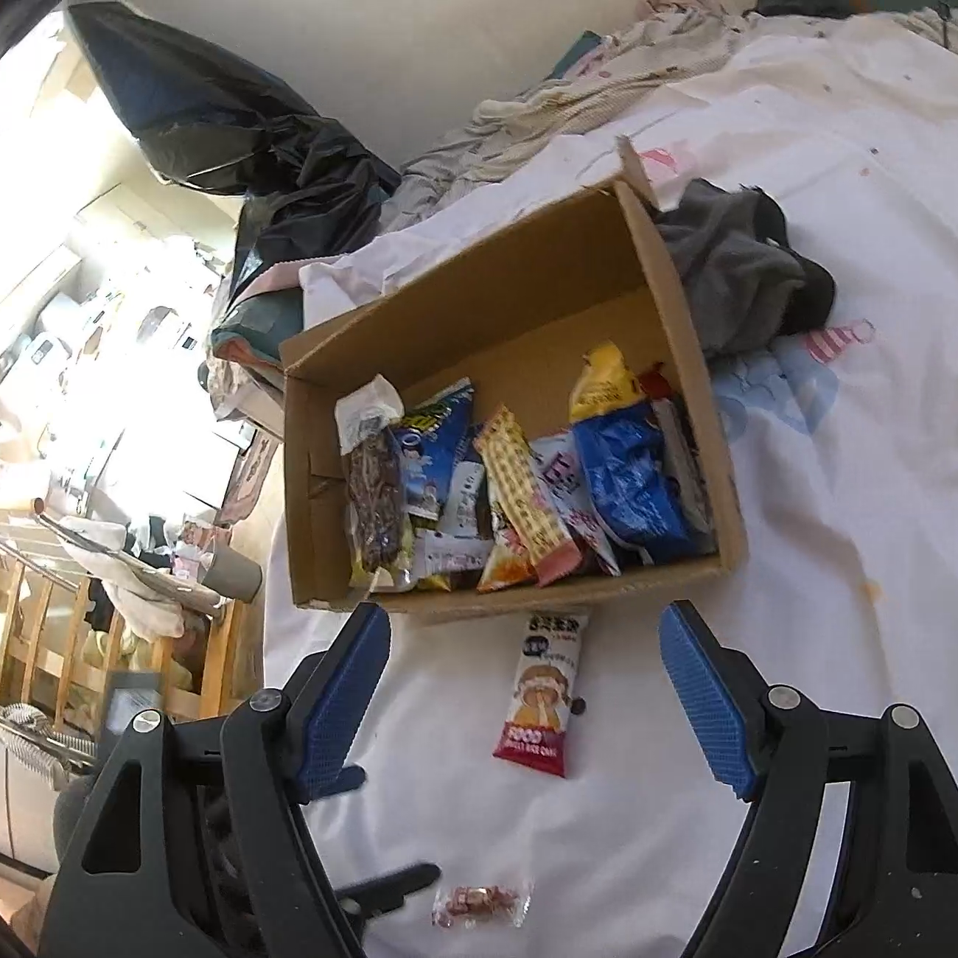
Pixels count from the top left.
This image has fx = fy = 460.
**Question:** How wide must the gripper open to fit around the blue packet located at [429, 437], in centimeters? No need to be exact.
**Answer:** About 5 cm

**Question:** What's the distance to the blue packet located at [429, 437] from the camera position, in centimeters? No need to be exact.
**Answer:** About 31 cm

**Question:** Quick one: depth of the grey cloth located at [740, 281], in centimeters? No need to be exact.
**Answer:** About 24 cm

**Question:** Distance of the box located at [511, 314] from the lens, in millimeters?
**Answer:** About 289 mm

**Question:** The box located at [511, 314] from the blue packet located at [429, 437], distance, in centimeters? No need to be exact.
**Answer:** About 10 cm

